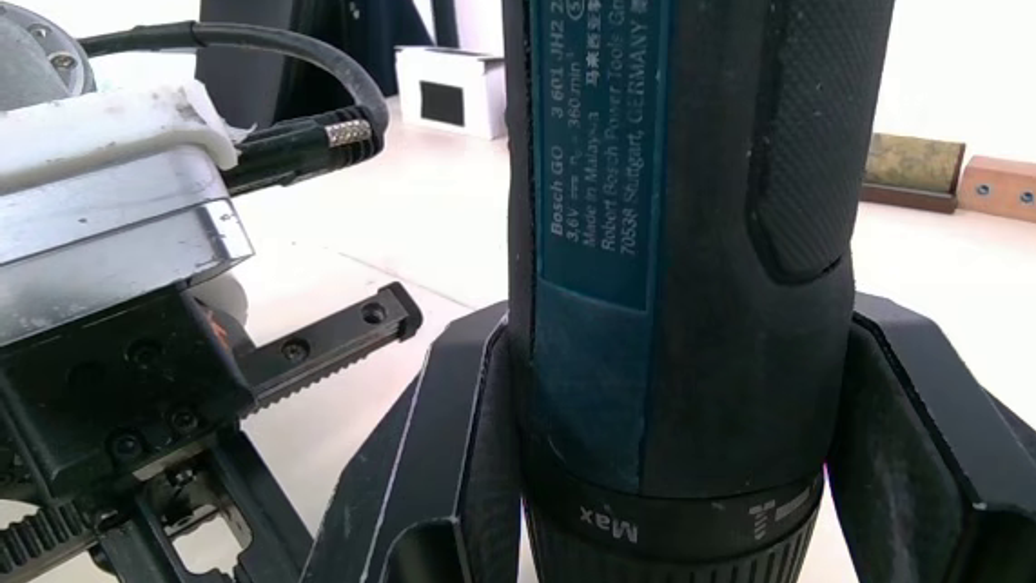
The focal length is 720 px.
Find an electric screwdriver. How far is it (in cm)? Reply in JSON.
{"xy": [699, 4], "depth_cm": 5.6}
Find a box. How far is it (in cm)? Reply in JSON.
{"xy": [449, 88], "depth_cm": 73.5}
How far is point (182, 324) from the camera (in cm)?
12.3
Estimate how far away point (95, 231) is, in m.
0.088
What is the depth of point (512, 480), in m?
0.081
